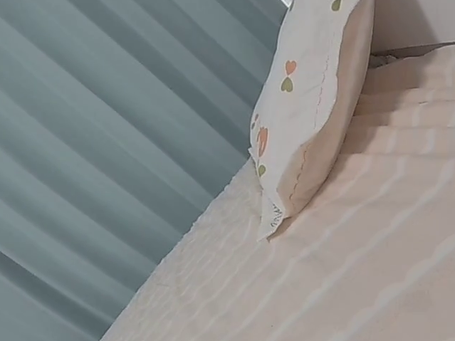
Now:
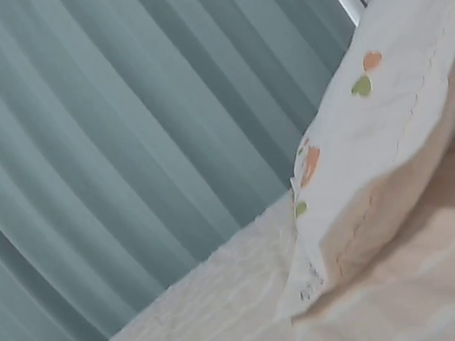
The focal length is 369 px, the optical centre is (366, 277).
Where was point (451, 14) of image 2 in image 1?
[334, 30]
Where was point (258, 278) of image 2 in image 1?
[240, 227]
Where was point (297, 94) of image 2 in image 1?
[243, 73]
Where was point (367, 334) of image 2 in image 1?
[311, 233]
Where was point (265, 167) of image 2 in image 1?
[225, 144]
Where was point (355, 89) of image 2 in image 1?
[283, 87]
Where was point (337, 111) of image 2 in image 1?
[274, 102]
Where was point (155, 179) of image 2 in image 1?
[129, 171]
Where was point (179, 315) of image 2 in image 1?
[182, 273]
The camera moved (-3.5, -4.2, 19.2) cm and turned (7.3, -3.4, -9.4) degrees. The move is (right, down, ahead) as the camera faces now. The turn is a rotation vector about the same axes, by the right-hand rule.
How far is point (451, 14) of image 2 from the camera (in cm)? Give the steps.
Match in image 1: (334, 30)
Lens distortion: too large to triangulate
Depth ≈ 25.0 cm
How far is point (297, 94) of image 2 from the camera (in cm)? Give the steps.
Match in image 1: (243, 73)
Lens distortion: too large to triangulate
Depth ≈ 117.5 cm
